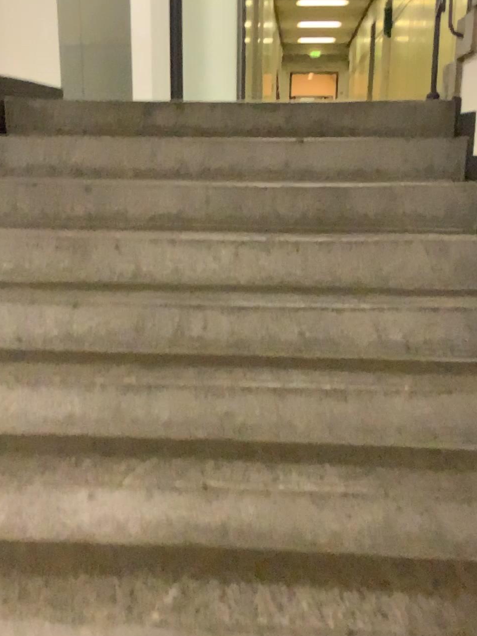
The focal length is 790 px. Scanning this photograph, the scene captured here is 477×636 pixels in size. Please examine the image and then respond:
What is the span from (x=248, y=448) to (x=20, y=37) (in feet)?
8.28

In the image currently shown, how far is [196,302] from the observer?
2564 mm

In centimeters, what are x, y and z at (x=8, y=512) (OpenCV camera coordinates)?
(-55, 47, 189)

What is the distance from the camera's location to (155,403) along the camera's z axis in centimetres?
215

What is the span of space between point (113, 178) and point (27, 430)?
48.3 inches

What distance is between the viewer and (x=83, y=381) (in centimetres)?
228

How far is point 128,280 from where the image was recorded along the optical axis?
2.67 metres

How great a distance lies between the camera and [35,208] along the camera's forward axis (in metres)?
2.96

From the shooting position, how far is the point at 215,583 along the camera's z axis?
1764mm

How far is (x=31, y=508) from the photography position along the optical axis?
189 cm

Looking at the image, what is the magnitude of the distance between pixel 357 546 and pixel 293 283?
1.01m

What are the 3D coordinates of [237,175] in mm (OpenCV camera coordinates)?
(-4, -546, 3047)

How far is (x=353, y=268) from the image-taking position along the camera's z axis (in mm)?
2625

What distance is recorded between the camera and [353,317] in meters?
2.43

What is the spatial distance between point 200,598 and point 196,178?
1.73 meters

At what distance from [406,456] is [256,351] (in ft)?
1.81

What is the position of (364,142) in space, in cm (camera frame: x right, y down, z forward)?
(51, -71, 323)
